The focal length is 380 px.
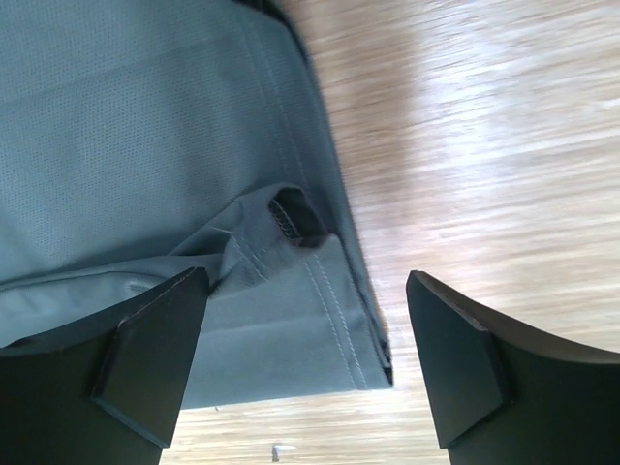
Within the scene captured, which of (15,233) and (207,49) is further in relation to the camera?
(15,233)

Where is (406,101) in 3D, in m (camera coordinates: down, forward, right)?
(-0.050, 0.144, 0.036)

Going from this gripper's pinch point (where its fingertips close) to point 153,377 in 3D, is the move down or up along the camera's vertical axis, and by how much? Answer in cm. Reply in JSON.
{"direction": "down", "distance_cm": 2.1}

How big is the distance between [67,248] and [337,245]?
0.462 ft

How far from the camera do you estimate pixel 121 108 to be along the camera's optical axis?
154mm

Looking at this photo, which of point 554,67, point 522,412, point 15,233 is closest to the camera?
point 522,412

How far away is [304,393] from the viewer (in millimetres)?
231

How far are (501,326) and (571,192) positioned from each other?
10.3cm

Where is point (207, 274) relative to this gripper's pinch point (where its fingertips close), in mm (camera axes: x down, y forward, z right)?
(0, 9, -41)

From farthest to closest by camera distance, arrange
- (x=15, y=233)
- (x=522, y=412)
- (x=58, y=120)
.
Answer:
(x=15, y=233), (x=58, y=120), (x=522, y=412)

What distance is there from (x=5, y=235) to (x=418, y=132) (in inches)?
8.27

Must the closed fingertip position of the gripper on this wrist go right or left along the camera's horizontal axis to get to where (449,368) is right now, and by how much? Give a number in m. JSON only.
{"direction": "right", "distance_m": 0.041}

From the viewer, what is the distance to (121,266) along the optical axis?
0.590ft

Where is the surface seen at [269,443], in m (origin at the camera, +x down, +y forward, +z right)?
(0.157, 0.281, -0.031)

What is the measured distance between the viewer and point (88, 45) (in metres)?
0.141

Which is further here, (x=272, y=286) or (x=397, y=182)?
(x=272, y=286)

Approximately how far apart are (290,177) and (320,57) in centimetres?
5.0

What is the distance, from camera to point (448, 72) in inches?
5.41

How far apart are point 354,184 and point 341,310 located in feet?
0.237

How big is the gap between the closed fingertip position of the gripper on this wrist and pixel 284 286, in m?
0.049

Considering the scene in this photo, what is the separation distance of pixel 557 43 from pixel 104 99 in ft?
0.561

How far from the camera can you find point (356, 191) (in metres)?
0.166

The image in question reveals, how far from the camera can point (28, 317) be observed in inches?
8.39

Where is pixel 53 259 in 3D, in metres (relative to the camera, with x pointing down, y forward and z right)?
(0.014, 0.201, -0.138)

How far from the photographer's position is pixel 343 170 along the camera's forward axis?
0.161 meters

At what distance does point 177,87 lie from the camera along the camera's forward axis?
0.483 ft

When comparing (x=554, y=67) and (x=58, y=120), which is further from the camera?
(x=58, y=120)
